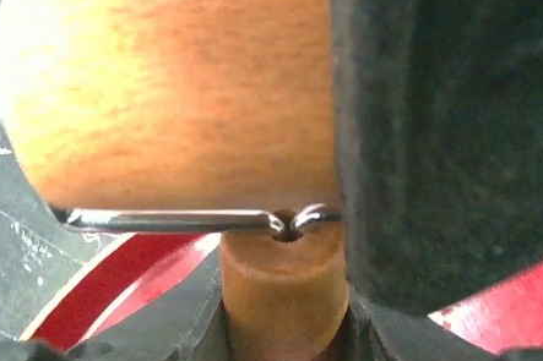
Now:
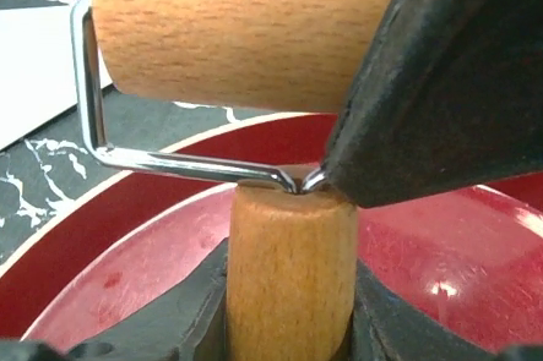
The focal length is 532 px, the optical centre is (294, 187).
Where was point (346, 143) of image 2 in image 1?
moved
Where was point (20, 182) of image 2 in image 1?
hidden
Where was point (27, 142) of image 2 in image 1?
hidden
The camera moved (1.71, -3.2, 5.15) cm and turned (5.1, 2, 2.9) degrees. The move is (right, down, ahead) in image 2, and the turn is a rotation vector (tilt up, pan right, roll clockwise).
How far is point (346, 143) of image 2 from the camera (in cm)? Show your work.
Same point in image 1: it moved, so can't triangulate
Estimated depth ≈ 7.2 cm
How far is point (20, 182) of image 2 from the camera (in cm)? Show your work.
Same point in image 1: hidden, so can't triangulate
Estimated depth ≈ 20.1 cm
